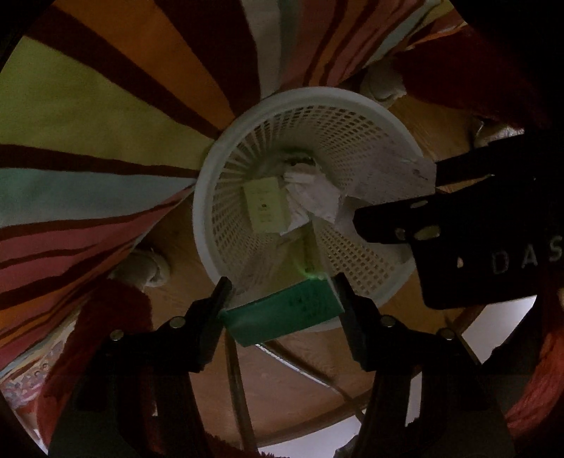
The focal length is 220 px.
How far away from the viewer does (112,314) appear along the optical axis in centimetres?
18.3

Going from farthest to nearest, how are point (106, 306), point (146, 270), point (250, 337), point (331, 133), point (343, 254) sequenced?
point (146, 270), point (343, 254), point (331, 133), point (106, 306), point (250, 337)

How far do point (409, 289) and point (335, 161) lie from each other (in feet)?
1.409

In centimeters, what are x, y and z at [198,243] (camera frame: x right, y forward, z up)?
(-7.2, 17.9, -1.2)

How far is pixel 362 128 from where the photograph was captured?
0.672 feet

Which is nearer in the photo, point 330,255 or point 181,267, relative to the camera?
point 330,255

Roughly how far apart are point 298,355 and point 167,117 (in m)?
0.621

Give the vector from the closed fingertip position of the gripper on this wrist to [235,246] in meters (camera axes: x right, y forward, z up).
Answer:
(-0.054, 0.123, 0.015)

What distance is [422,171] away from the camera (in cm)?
11.0

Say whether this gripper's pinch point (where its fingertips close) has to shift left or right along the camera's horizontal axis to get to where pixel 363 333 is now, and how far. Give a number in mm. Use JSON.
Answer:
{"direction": "right", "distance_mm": 30}

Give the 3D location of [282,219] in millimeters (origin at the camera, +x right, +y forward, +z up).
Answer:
(1, 332, 16)

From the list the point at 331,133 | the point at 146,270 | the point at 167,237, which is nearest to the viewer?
the point at 331,133

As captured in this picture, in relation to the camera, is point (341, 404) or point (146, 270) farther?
point (341, 404)

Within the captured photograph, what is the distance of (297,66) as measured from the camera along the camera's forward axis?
118 millimetres

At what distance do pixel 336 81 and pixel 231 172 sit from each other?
7.11 inches

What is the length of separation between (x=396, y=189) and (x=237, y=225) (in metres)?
0.226

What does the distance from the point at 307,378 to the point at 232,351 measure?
355 millimetres

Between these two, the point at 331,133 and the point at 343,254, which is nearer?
the point at 331,133

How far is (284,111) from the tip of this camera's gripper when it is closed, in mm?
144

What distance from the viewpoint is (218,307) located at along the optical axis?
0.307 ft

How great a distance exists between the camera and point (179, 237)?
0.410m

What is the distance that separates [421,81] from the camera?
20.9 centimetres

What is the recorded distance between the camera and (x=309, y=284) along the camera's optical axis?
84mm

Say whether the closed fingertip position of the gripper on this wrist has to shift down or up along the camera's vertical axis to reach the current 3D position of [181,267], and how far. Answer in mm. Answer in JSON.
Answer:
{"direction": "down", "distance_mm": 48}

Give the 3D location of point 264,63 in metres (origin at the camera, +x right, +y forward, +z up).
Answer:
(-0.009, 0.088, 0.086)

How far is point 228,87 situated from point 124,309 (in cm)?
27.1

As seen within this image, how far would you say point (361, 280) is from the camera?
0.850ft
